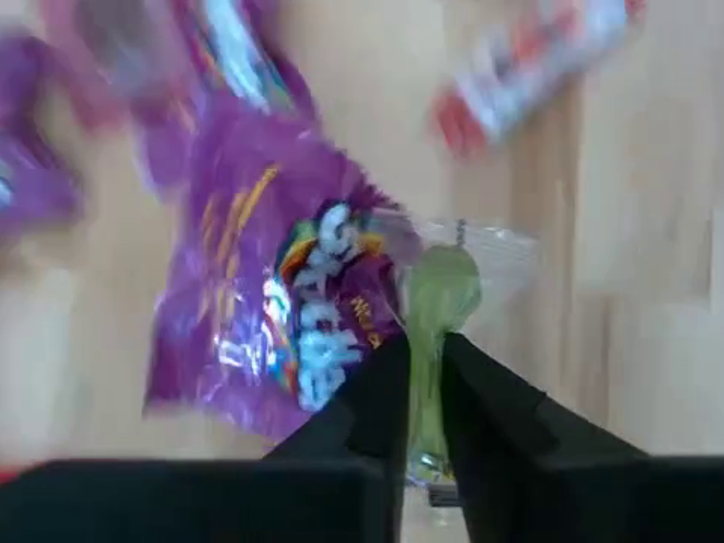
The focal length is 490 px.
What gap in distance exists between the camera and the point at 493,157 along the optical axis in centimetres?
16.1

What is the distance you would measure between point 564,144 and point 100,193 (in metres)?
0.163

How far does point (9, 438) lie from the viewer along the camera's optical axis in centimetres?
17.5

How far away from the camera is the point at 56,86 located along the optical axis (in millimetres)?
185

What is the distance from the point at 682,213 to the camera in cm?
15.0

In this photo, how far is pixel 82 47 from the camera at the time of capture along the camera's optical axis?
0.599 feet

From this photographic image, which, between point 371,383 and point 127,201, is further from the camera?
point 127,201

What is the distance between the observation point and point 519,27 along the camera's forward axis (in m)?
0.165

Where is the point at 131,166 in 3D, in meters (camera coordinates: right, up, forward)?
(-0.083, 0.038, 0.179)

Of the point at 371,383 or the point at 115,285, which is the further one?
the point at 115,285

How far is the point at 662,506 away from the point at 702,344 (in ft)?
0.450

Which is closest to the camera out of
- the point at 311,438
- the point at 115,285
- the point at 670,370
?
the point at 311,438

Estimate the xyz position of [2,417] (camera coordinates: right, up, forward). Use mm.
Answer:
(-127, -51, 176)

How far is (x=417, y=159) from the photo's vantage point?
0.165 metres

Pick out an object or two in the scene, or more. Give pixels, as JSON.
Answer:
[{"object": "purple packet", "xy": [294, 303]}, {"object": "clear wrapper", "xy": [439, 294]}]

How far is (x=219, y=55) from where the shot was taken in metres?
0.165

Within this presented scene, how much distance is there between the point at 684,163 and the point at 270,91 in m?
0.136

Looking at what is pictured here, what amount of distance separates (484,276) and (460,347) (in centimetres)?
6.6
